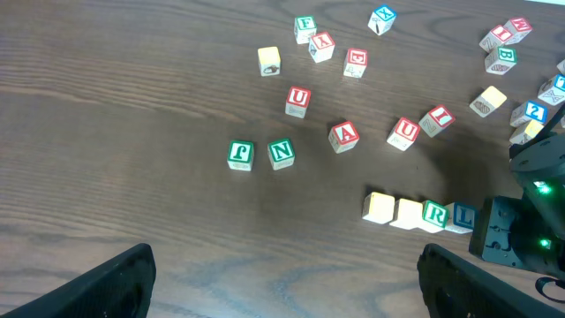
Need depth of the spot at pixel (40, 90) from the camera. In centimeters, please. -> 42.8 cm.
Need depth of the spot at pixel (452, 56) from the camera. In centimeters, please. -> 49.0 cm.
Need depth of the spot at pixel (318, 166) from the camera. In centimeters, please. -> 40.4 cm.
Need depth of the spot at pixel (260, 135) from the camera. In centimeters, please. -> 41.7 cm.
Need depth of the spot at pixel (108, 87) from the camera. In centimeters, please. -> 43.6 cm.
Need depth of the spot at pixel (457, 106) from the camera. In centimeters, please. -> 45.3 cm.
